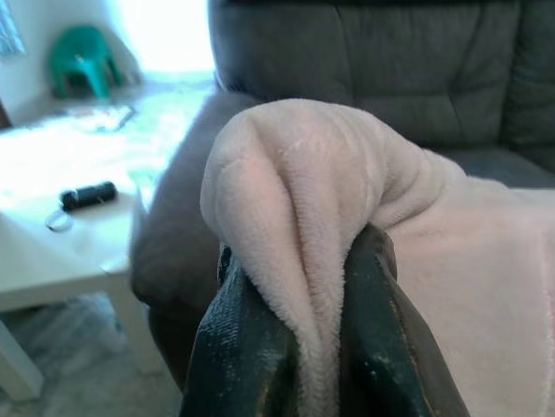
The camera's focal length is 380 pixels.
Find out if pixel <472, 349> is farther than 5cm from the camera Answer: Yes
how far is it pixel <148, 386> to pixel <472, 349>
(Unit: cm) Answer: Approx. 96.2cm
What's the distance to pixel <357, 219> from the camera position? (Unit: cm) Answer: Approx. 7.4cm
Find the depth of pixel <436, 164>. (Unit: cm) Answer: Approx. 11.9cm
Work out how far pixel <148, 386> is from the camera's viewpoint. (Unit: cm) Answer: Approx. 89.3cm
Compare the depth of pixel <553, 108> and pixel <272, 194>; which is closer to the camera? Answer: Pixel <272, 194>
